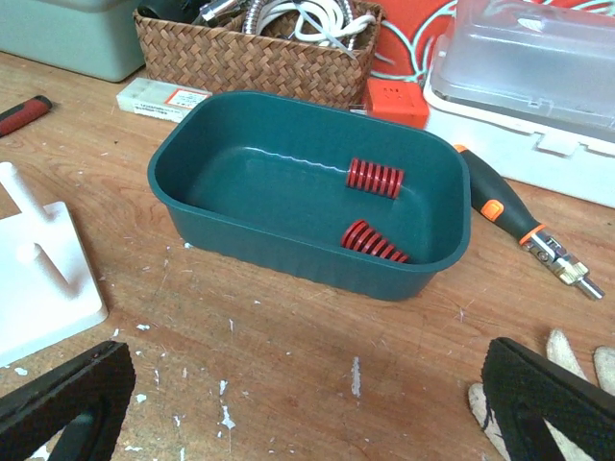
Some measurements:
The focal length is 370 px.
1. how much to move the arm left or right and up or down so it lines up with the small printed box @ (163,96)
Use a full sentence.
In the wrist camera view, aligning the jaws with the small printed box @ (163,96) takes a move of 168 millimeters left and 16 millimeters up.
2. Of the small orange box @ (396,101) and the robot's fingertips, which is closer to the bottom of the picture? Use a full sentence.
The robot's fingertips are nearer the bottom of the picture than the small orange box @ (396,101).
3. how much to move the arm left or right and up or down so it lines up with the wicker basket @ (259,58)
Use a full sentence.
In the wrist camera view, aligning the jaws with the wicker basket takes a move of 55 millimeters left and 56 millimeters up.
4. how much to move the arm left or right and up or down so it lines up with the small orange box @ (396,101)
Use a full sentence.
In the wrist camera view, aligning the jaws with the small orange box @ (396,101) takes a move of 87 millimeters right and 17 millimeters up.
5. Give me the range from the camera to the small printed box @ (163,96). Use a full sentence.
Along the camera's viewing axis, the small printed box @ (163,96) is 423 millimeters out.
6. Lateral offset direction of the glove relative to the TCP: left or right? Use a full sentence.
To bring the tool in line with the glove, nudge it right.
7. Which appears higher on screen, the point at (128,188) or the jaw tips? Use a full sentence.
The point at (128,188) is higher in the picture.
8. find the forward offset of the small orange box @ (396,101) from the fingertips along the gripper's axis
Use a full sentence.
Moving straight along its axis, the tool tip reaches the level of the small orange box @ (396,101) after 331 millimeters.
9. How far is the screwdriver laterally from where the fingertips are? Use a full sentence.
Laterally, the screwdriver lies away from the gripper tips by 177 millimeters right.
